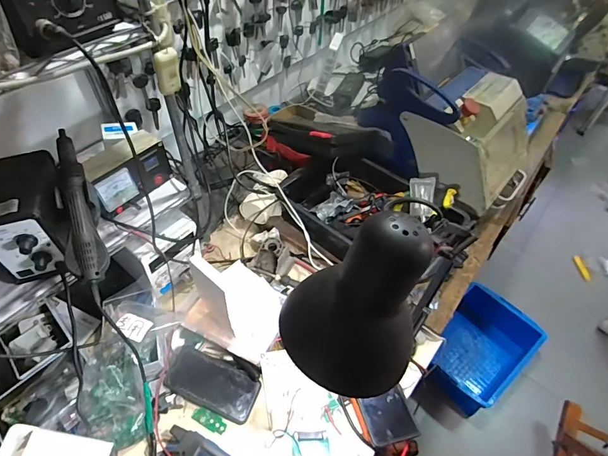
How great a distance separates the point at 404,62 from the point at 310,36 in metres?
0.473

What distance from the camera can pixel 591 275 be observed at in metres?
1.758

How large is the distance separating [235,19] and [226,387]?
81.1 centimetres

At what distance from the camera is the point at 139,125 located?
796mm

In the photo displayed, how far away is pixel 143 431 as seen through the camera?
574 millimetres

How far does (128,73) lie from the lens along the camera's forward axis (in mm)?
685

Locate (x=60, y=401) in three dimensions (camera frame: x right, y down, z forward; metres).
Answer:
(-0.397, 0.282, 0.558)

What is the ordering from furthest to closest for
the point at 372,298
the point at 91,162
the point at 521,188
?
the point at 521,188
the point at 91,162
the point at 372,298

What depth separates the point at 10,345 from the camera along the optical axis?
0.620m

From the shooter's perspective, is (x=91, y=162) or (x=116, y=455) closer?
(x=116, y=455)

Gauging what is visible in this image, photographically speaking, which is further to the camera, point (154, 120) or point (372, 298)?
point (154, 120)

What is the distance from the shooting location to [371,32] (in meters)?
1.405

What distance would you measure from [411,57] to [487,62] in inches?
11.18

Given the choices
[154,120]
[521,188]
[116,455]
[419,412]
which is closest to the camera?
[116,455]

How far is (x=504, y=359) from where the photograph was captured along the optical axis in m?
1.461

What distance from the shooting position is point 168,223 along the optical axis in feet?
2.183

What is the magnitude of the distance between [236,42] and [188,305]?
2.083ft

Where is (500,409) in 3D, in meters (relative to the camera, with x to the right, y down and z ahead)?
(0.707, 0.659, 1.374)

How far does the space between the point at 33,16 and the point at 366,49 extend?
4.330 ft

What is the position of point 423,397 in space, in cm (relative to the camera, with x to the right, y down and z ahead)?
(41.7, 59.9, 132.0)

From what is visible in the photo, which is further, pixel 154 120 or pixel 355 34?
pixel 355 34

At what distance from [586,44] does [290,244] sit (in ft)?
3.936

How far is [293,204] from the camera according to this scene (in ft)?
2.533
